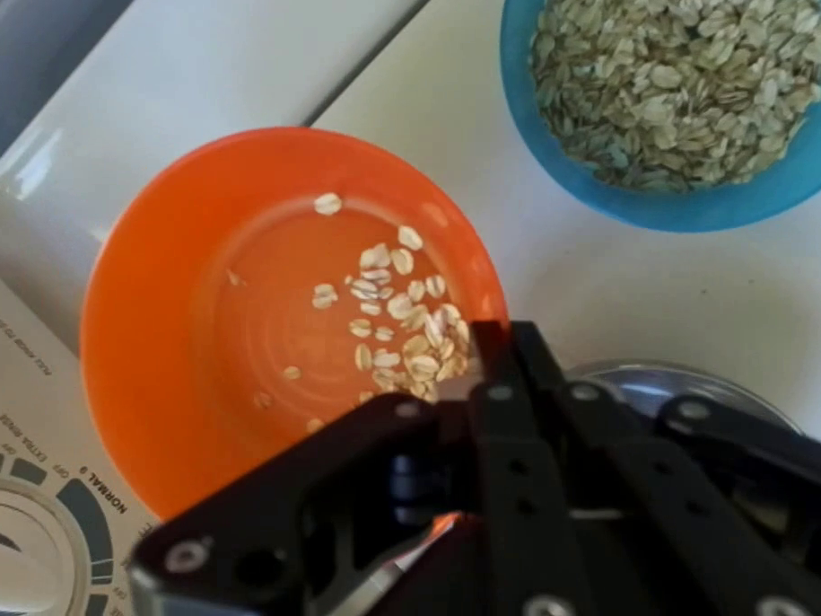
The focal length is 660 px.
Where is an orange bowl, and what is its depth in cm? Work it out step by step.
Pixel: (160, 329)
Edge pixels: (84, 378), (457, 207)
Size in the image = √((457 − 84)² + (378 − 207)²) = 410 px
Real size ≈ 11.1 cm
Distance from the camera = focal length × real size / size in the image = 660 × 11.1 / 410 = 17.9 cm
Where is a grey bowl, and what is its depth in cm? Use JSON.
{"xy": [654, 386], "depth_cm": 24.3}
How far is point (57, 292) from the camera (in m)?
0.299
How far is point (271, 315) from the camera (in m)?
0.204
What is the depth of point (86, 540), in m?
0.239
